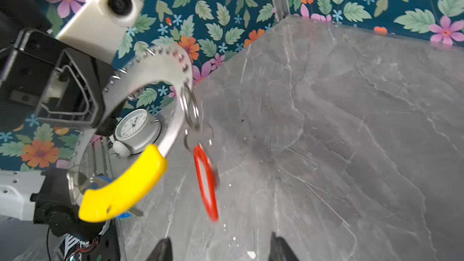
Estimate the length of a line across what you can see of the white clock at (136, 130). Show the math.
True span ≈ 9.7 cm
Endpoints: (124, 144), (151, 115)
Span in pixels = sqrt((151 - 124)^2 + (144 - 115)^2) = 40 px
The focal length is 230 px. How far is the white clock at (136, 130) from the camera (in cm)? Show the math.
Depth = focal length * true span / span in pixels = 230 * 9.7 / 40 = 55.8 cm
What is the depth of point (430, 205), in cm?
29.5
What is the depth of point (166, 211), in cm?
44.6
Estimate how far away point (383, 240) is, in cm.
29.0
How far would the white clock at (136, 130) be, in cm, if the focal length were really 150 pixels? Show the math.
Depth = focal length * true span / span in pixels = 150 * 9.7 / 40 = 36.4 cm
